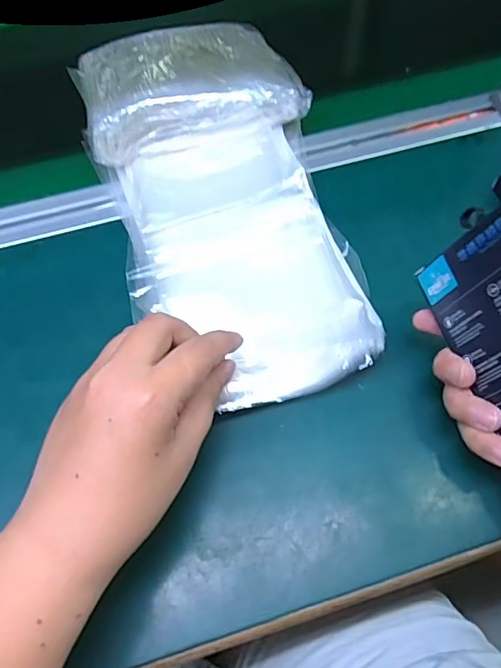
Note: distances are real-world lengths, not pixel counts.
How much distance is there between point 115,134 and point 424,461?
1.041ft

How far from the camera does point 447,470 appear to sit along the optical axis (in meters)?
0.299

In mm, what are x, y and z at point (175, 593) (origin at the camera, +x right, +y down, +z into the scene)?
(-41, 140, 275)

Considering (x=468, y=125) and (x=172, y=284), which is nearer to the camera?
(x=172, y=284)

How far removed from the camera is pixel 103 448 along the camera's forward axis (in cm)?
21.6

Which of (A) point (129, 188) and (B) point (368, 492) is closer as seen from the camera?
(B) point (368, 492)

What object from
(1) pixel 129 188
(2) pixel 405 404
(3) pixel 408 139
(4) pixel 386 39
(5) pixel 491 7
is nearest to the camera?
(2) pixel 405 404

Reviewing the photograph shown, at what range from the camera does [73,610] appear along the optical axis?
8.23 inches

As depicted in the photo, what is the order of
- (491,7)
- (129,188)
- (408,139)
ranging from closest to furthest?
(129,188) < (408,139) < (491,7)

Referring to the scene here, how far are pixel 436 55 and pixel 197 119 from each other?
1.763 feet

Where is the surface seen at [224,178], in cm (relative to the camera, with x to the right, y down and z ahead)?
(-1.9, -11.4, 37.3)

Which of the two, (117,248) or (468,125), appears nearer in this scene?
(117,248)

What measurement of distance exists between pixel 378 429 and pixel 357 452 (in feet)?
0.067

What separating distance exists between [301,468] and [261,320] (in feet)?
0.314

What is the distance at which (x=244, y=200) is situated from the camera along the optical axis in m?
0.363

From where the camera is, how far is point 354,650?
384 mm

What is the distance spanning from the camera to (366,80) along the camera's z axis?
0.807 m

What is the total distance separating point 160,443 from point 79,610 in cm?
7.5

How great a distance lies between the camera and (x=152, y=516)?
0.231 metres

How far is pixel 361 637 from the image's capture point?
39.0 centimetres

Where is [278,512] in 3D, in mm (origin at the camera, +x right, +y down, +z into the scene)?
(16, 103, 293)

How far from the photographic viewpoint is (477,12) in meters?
0.684

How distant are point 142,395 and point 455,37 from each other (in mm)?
752
